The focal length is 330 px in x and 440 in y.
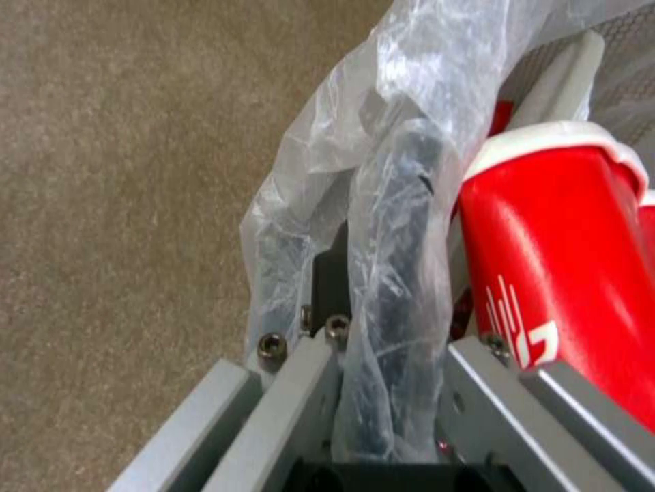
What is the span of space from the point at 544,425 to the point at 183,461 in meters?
0.070

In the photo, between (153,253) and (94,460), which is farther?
(153,253)

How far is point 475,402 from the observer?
0.079 metres

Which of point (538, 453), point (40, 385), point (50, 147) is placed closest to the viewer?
point (538, 453)

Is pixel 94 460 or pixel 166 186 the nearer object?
pixel 94 460

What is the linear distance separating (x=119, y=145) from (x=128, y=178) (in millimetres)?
29

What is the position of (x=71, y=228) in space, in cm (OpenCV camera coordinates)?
(-23.2, -1.3, 30.1)

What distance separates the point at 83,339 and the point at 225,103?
0.789ft

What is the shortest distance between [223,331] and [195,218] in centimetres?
9.3

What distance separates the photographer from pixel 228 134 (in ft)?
1.288

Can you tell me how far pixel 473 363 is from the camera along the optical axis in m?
0.083

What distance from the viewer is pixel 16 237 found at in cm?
28.3

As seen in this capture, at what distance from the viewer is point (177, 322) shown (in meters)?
0.317

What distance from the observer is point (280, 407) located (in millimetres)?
72

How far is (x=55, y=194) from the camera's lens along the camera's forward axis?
303 mm

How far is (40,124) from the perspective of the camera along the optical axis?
313 millimetres

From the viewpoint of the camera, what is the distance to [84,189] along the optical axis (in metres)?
0.314

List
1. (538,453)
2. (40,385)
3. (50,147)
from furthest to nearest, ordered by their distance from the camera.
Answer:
(50,147) → (40,385) → (538,453)

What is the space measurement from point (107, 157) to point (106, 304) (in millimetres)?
112

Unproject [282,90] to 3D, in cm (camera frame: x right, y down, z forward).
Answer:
(-5.8, -15.6, 44.1)

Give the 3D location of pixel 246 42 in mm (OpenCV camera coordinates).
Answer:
(-106, -205, 442)

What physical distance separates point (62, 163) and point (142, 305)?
12.6 centimetres
